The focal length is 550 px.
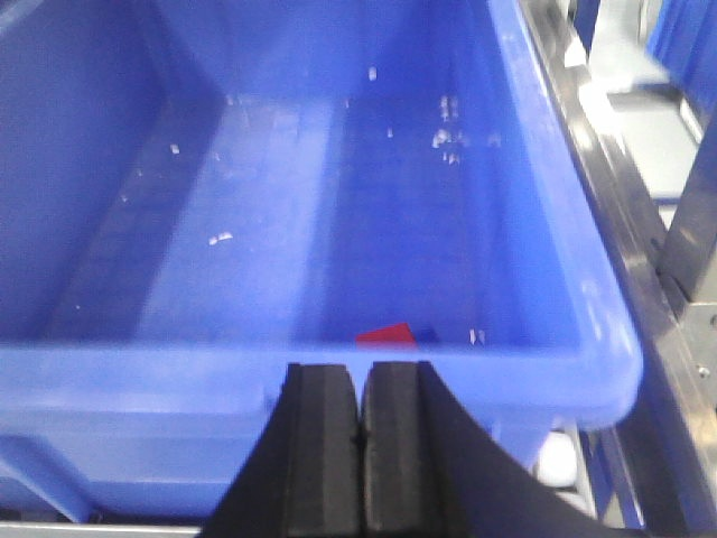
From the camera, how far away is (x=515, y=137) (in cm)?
27.0

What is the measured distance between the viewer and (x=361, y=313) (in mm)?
398

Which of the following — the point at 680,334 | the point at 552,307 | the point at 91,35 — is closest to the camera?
the point at 552,307

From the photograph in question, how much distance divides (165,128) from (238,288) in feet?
0.811

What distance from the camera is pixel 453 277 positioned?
0.417 m

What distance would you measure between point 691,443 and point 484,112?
23.4 cm

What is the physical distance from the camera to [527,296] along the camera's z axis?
25.4 cm

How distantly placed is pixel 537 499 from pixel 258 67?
57.6 cm

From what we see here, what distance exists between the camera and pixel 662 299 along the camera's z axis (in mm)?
368

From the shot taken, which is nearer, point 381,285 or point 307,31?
point 381,285

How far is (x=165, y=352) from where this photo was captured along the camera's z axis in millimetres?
183

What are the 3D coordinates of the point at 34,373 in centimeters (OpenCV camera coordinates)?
(-10.4, 4.0, 18.0)

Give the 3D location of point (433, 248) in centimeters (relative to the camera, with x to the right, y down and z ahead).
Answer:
(6.0, -0.2, 44.0)

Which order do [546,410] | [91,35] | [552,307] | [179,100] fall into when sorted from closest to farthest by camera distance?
[546,410] → [552,307] → [91,35] → [179,100]

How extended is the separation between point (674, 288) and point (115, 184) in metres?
0.455

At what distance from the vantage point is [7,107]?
37.2 centimetres

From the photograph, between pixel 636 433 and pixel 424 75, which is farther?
pixel 424 75

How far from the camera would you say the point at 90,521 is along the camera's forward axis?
29.1 cm

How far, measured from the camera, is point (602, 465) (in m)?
0.378

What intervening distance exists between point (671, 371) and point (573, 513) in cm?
31.0

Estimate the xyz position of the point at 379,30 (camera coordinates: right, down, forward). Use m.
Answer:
(0.021, -0.220, 0.555)

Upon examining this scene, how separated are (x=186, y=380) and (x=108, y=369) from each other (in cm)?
2.7
